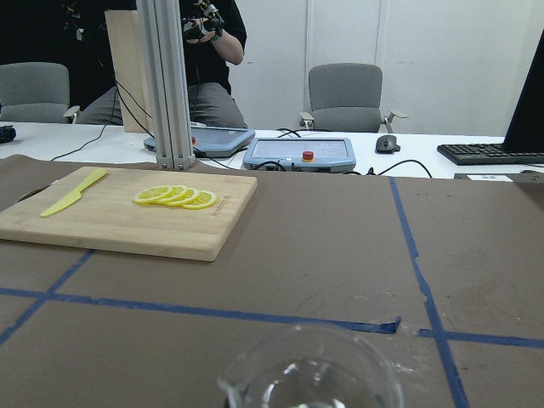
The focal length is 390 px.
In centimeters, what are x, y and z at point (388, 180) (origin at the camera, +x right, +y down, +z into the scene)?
(20.4, -3.9, 69.8)

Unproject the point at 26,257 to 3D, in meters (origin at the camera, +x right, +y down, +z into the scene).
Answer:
(-0.302, 0.068, 0.481)

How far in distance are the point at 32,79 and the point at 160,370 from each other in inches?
105.69

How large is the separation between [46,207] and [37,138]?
943 mm

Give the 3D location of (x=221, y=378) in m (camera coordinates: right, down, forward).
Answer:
(-0.042, 0.142, 0.318)

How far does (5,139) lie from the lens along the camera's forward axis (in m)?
1.296

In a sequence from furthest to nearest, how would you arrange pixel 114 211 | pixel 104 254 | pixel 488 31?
pixel 488 31 > pixel 114 211 > pixel 104 254

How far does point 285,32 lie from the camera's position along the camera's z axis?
7.892 ft

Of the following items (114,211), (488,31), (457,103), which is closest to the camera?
(114,211)

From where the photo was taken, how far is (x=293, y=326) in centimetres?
36.9

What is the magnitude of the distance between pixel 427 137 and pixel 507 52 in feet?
4.801

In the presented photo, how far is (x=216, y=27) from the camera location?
1343 millimetres

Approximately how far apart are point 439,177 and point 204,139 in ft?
2.230

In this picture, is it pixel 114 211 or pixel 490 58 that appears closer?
pixel 114 211

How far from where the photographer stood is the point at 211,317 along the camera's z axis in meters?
0.383

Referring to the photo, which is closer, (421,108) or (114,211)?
(114,211)

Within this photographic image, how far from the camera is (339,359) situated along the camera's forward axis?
1.094 ft

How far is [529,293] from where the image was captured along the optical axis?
16.21 inches

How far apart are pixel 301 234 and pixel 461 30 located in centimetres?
230.3

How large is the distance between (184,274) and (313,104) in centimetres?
201.0

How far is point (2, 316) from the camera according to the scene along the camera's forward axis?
38.5 centimetres

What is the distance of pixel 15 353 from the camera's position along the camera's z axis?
344mm

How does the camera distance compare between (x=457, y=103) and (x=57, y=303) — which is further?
(x=457, y=103)
